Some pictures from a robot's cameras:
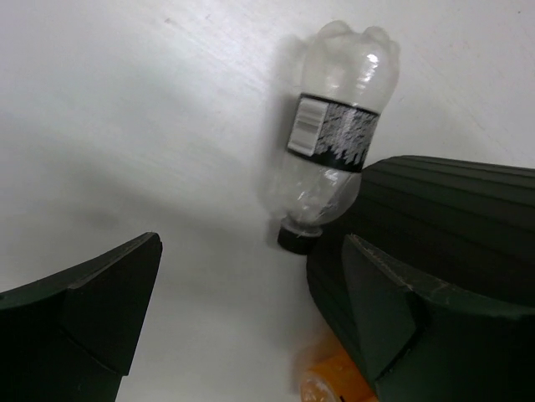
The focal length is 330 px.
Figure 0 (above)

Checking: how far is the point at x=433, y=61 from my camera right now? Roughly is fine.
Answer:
Close to 27 cm.
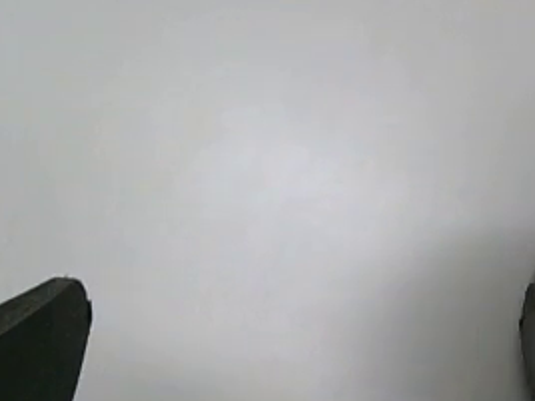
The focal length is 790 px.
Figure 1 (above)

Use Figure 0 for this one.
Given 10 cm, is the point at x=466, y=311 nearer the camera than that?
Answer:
yes
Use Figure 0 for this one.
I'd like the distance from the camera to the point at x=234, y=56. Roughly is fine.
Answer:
Close to 22 cm.
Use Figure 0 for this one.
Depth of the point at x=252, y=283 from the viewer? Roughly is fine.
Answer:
Approximately 28 cm.
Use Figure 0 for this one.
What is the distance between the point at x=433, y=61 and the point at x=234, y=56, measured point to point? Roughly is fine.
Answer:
It comes to 17 cm.
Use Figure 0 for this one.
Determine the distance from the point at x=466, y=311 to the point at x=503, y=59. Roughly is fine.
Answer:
33 cm or so.
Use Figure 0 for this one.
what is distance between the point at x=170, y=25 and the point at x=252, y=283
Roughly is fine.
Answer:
About 20 cm apart.
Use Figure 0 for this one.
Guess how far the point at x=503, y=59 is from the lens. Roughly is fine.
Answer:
About 29 cm from the camera.
